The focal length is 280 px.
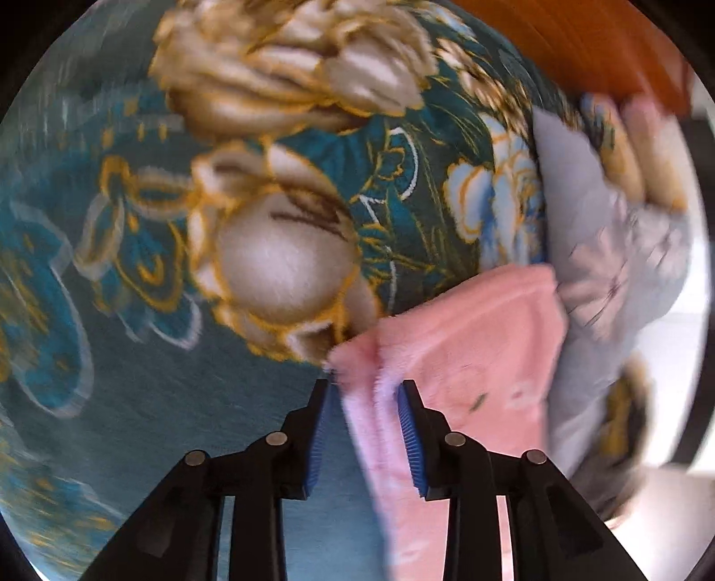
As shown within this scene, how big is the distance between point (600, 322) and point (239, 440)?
31.4cm

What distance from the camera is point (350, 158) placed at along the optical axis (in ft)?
0.406

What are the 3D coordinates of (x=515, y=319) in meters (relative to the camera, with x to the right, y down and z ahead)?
(0.097, 0.001, 0.157)

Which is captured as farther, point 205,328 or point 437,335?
point 437,335

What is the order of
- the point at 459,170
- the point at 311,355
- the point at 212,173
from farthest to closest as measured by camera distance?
the point at 459,170
the point at 311,355
the point at 212,173

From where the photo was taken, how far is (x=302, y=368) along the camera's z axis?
0.397 ft

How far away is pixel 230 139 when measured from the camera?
0.092 m

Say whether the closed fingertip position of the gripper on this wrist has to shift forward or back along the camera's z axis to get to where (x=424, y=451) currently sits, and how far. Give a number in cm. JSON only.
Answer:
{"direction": "back", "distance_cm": 5.5}

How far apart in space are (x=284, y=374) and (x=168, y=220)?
0.083 meters

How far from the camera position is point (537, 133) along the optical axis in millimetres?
213

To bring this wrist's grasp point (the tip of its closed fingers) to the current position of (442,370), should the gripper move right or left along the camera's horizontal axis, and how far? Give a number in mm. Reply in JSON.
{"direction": "right", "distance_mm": 42}

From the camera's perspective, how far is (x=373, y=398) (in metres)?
0.122

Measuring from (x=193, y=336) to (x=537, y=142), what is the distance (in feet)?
1.163

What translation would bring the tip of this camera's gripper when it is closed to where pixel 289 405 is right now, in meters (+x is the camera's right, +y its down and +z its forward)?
(-0.034, 0.005, -0.012)

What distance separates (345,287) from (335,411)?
6.3cm

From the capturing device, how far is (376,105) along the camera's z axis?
0.416 feet

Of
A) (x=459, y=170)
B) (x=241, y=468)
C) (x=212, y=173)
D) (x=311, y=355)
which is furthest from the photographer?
(x=459, y=170)

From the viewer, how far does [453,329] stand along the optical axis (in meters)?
0.135

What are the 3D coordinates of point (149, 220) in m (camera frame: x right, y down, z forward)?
(-0.085, -0.038, 0.080)

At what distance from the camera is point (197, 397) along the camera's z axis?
0.097m

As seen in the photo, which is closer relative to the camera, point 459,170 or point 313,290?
point 313,290

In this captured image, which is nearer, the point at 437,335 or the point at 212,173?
the point at 212,173

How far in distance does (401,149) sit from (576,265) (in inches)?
8.14

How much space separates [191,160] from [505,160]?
0.241 meters

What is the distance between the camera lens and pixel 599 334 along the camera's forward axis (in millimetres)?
204

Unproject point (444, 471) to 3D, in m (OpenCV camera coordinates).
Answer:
(0.024, 0.045, 0.069)

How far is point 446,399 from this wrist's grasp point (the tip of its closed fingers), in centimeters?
5.2
